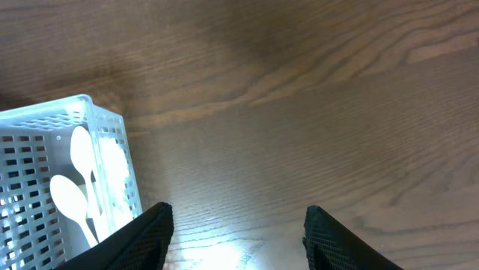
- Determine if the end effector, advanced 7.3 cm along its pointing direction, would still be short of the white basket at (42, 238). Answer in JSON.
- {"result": true}
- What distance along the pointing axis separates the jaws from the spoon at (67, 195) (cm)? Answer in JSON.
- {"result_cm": 17.1}
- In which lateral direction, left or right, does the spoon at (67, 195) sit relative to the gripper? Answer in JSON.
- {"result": "left"}
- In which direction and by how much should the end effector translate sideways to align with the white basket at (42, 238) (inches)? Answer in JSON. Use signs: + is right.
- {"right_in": -9.2}
